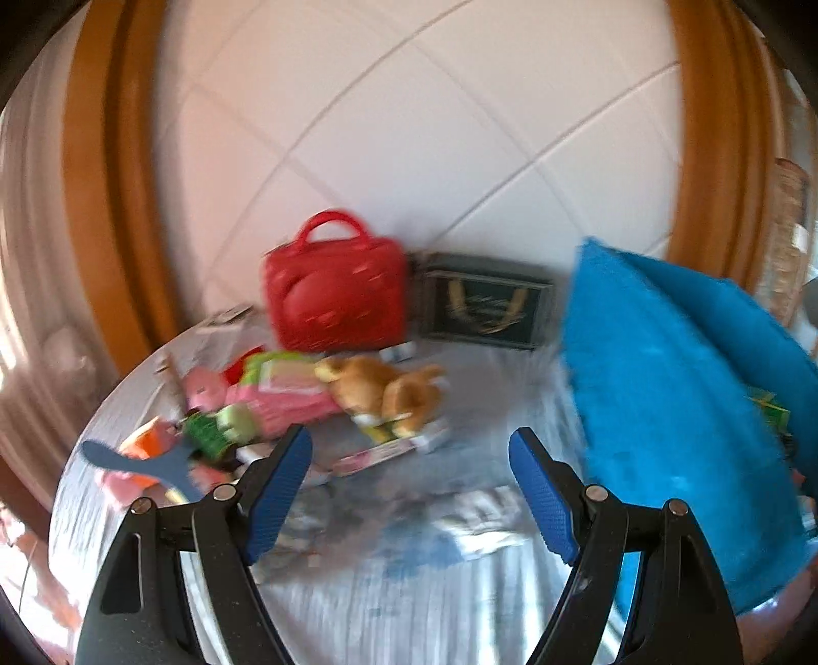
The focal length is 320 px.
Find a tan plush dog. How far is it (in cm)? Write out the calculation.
Pixel: (367, 386)
Edges: (330, 388), (439, 404)
Size in the image = sqrt((439 - 330)^2 + (404 - 388)^2) = 110 px
True size ≈ 16.3 cm
Distance from the camera = focal length * true size / size in the image = 320 * 16.3 / 110 = 47.4 cm
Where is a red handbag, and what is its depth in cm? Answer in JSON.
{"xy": [333, 294], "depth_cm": 57.3}
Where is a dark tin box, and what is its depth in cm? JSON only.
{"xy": [475, 298], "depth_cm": 65.4}
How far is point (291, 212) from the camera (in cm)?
69.6
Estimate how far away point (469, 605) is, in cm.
26.3
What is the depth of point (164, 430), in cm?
37.8
